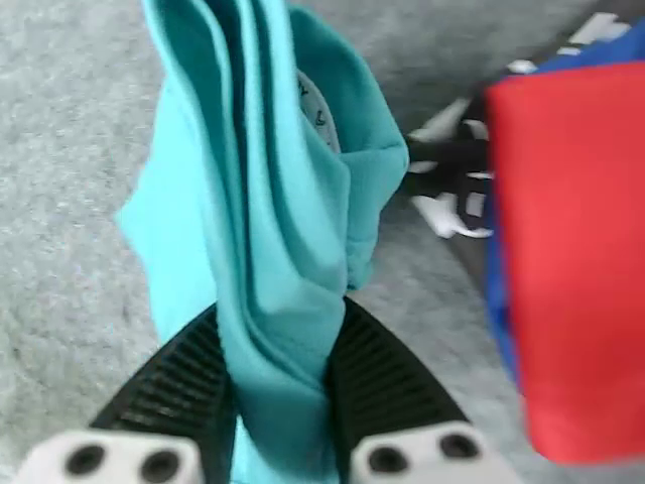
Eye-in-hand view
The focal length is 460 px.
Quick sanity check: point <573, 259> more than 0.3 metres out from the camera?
no
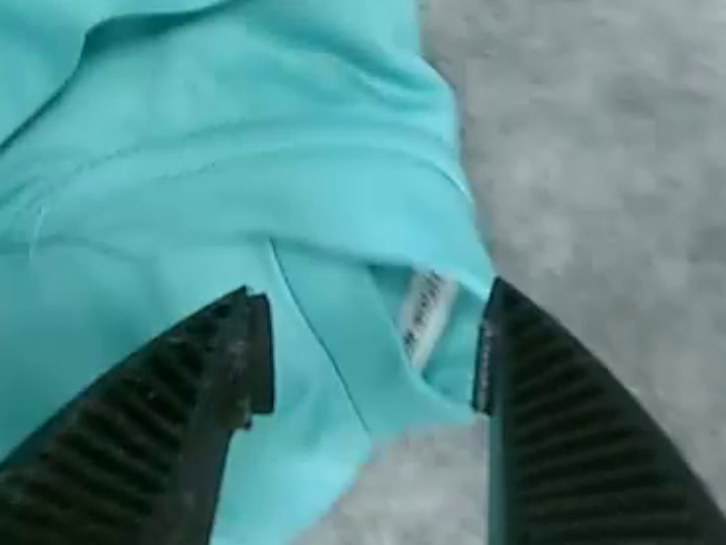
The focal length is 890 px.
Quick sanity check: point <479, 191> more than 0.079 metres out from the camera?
yes
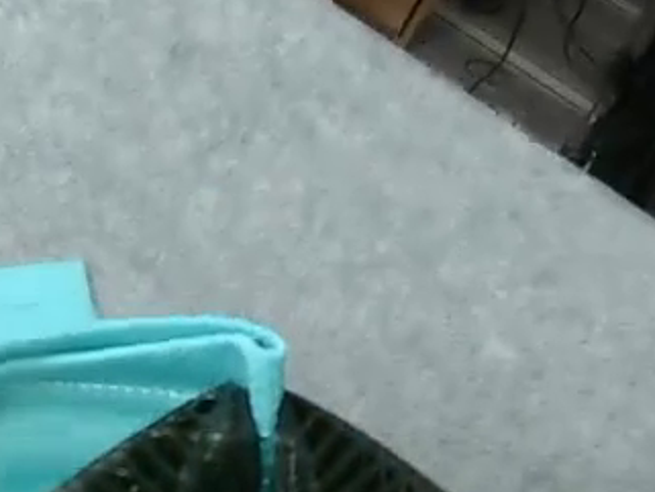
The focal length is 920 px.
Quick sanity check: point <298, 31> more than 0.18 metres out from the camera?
yes
